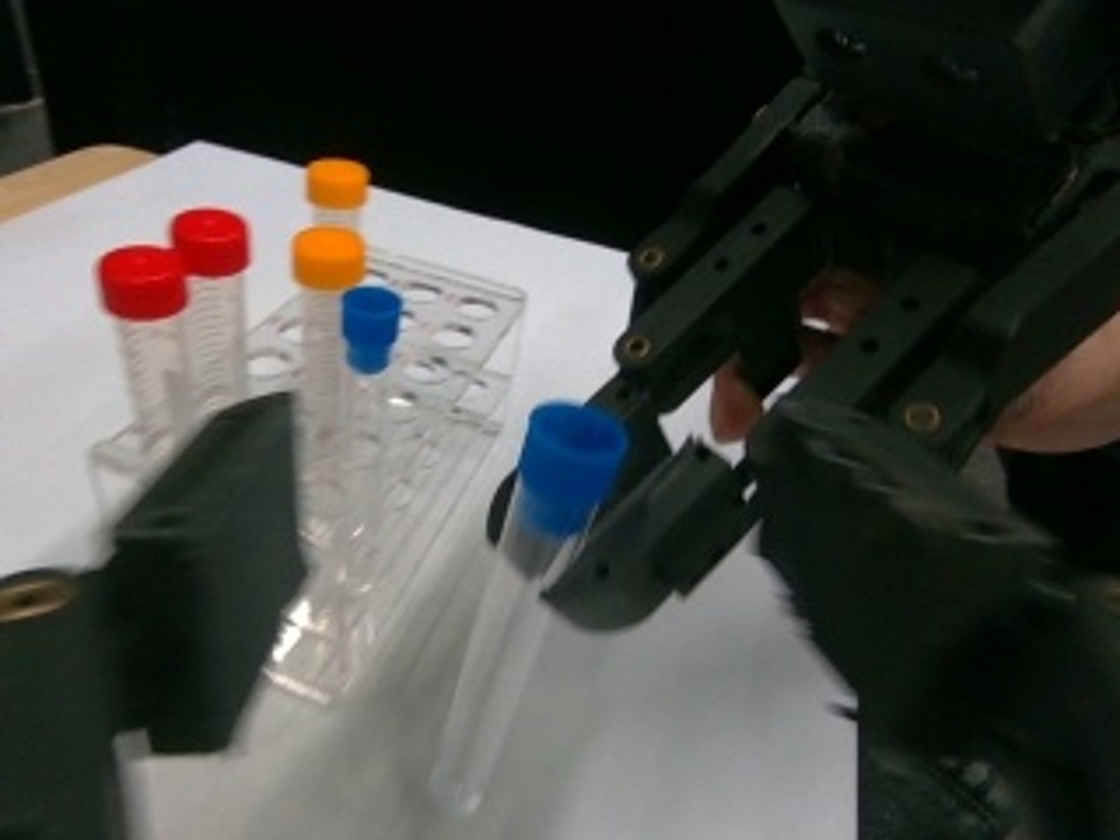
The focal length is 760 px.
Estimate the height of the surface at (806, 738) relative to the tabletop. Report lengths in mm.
Its height is 0 millimetres.
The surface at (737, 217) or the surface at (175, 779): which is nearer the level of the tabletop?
The surface at (175, 779) is lower.
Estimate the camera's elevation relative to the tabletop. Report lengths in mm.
The camera is at 216 millimetres.
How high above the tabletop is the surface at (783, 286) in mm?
Its height is 146 millimetres.
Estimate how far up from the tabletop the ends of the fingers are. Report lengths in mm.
I'd estimate 142 millimetres.
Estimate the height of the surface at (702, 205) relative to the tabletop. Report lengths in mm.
Its height is 157 millimetres.
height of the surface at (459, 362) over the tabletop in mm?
Its height is 68 millimetres.
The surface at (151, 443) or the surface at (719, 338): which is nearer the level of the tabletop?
It's the surface at (151, 443).
